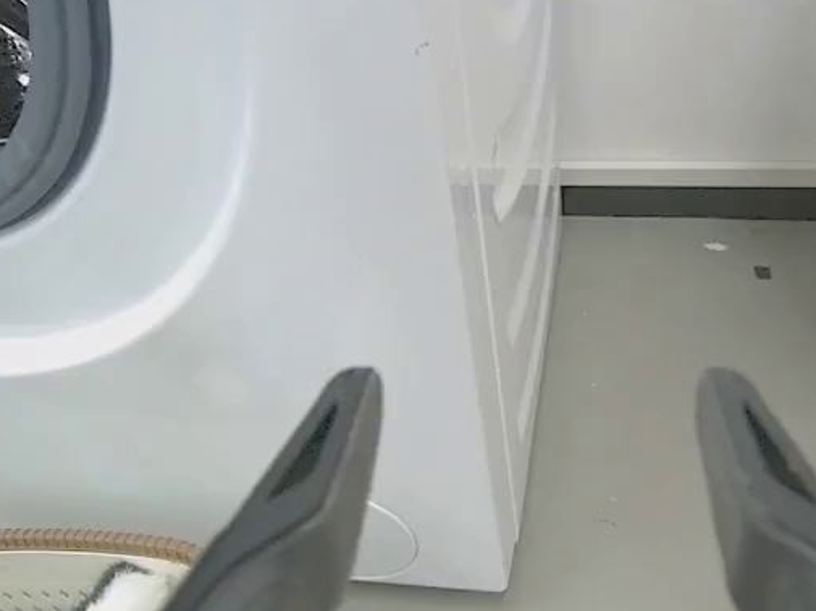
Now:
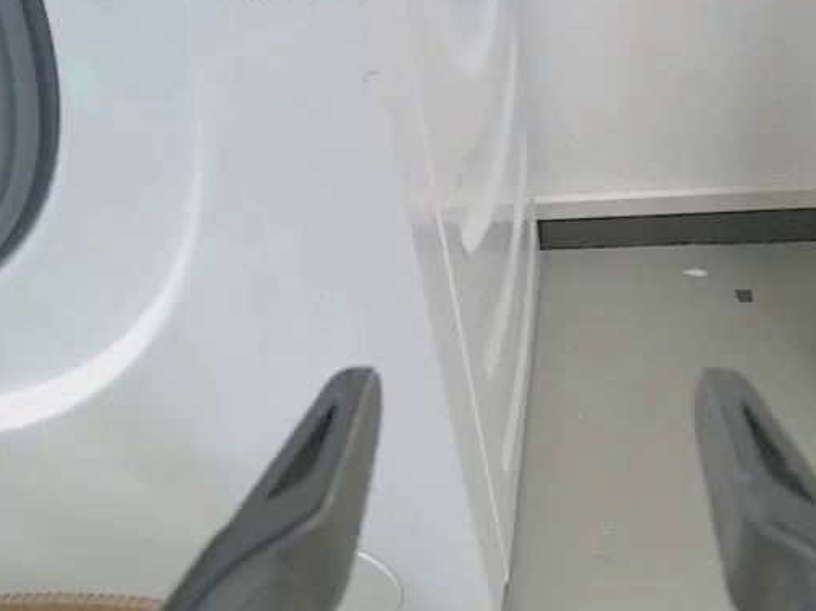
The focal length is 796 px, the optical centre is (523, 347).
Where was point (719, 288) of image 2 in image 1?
[738, 263]
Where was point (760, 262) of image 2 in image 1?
[780, 240]
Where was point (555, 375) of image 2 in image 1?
[571, 342]
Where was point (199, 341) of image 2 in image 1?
[237, 296]
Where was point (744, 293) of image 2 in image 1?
[762, 270]
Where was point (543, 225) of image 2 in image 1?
[566, 190]
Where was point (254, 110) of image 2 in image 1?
[306, 74]
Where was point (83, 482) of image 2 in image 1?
[114, 425]
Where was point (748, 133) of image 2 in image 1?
[778, 109]
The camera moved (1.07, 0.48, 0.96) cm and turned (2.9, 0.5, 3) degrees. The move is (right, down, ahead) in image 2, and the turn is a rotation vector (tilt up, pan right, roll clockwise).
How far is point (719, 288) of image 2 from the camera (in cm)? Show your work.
In image 1: (738, 263)
Lens distortion: small
Without the rotation = (738, 263) rotated by (-2.9, -0.5, -3) degrees = (726, 293)
Disparity in x = 726 - 719 = 7 px, too small to triangulate
Depth ≈ 88.5 cm
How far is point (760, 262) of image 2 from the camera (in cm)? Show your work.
In image 1: (780, 240)
Lens distortion: small
Without the rotation = (780, 240) rotated by (-2.9, -0.5, -3) degrees = (766, 268)
Disparity in x = 766 - 760 = 6 px, too small to triangulate
Depth ≈ 91.0 cm
